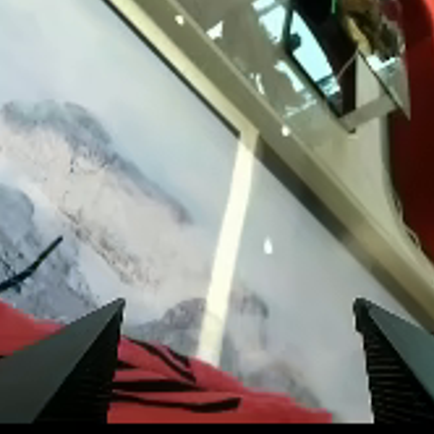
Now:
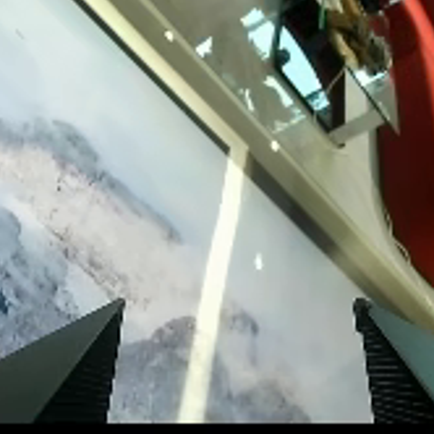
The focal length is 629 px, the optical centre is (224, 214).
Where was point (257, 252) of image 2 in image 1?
[267, 236]
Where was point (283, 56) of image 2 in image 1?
[294, 40]
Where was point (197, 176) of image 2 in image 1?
[208, 159]
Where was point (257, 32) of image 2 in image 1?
[268, 16]
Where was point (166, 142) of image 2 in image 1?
[177, 125]
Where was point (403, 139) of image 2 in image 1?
[415, 125]
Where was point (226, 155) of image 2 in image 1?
[236, 139]
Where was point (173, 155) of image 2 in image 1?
[184, 138]
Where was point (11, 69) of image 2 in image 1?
[24, 51]
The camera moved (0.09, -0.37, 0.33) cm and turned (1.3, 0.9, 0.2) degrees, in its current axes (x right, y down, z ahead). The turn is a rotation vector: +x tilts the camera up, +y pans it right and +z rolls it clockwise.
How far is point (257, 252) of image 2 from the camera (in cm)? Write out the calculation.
In image 1: (267, 236)
Lens distortion: small
Without the rotation = (267, 236) rotated by (-1.3, -0.9, -0.2) degrees = (257, 250)
Shift in y = 250 - 252 = -2 px, too small to triangulate
Depth ≈ 82.1 cm
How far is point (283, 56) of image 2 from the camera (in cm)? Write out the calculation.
In image 1: (294, 40)
Lens distortion: small
Without the rotation = (294, 40) rotated by (-1.3, -0.9, -0.2) degrees = (283, 55)
Shift in y = 55 - 56 = -1 px, too small to triangulate
Depth ≈ 296.7 cm
